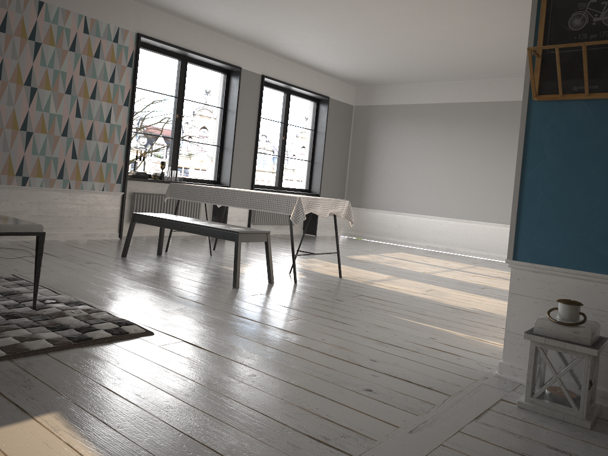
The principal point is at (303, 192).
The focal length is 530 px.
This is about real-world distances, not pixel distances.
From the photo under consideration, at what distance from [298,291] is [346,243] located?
4.77 metres

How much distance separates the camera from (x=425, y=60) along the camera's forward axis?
8.04 meters

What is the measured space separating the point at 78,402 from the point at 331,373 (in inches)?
43.6

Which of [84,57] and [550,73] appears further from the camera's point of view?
[84,57]

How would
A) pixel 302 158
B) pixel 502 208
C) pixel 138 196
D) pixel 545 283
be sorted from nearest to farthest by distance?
pixel 545 283
pixel 138 196
pixel 502 208
pixel 302 158

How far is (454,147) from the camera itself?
919cm

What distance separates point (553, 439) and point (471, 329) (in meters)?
1.65

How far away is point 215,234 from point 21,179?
8.75 ft

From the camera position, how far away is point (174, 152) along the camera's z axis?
24.6ft

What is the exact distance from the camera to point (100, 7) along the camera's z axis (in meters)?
6.26

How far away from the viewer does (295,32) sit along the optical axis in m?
7.25

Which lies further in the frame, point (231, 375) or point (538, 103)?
point (538, 103)

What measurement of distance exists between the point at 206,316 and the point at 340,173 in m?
7.29

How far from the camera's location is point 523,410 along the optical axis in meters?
2.24

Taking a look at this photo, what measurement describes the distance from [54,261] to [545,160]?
4080 millimetres

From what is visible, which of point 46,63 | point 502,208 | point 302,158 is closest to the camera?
point 46,63

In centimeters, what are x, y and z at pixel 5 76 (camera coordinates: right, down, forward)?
(-313, -121, 550)

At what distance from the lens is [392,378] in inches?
97.9

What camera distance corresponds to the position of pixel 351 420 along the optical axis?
1.98 m

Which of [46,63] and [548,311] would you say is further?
[46,63]

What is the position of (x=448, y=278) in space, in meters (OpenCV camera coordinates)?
(1.65, 0.98, 6.00)

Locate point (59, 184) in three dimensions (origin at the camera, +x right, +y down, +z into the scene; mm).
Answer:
(-2814, -82, 6036)

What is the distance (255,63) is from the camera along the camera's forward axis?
8.33m
